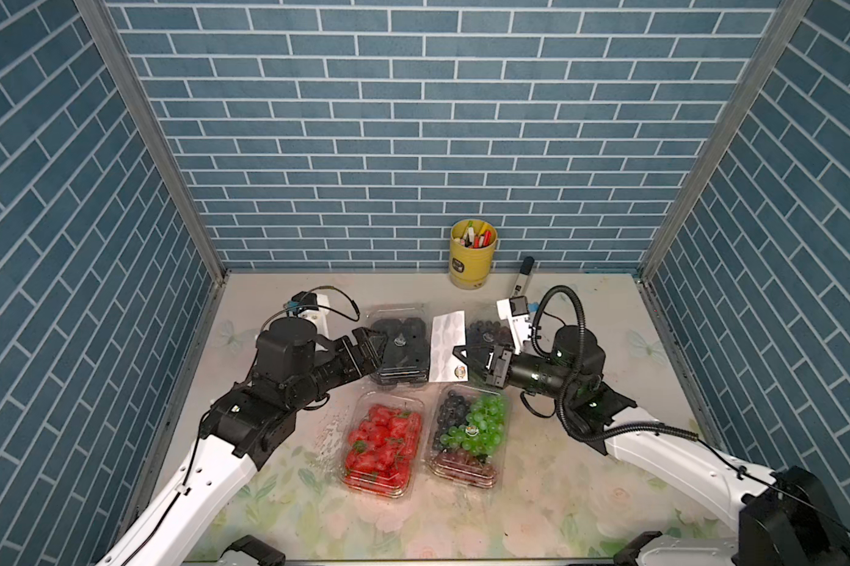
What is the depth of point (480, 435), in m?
0.851
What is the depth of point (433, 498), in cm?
85.3
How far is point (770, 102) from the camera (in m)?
0.847
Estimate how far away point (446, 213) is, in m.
1.128
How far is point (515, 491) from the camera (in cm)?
86.6
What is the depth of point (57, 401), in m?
0.706
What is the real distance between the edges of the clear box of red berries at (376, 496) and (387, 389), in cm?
22.2
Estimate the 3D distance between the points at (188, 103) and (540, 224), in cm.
84.5
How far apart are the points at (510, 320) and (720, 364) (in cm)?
59.9
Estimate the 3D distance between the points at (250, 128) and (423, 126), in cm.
36.9
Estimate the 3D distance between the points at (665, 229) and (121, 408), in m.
1.303
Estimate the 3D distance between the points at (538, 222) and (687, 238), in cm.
35.8
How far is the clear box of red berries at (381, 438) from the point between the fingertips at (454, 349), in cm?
25.0
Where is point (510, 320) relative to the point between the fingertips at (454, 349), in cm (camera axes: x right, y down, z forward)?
8.5, -5.0, -4.7
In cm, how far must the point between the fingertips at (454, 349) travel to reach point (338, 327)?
21.1
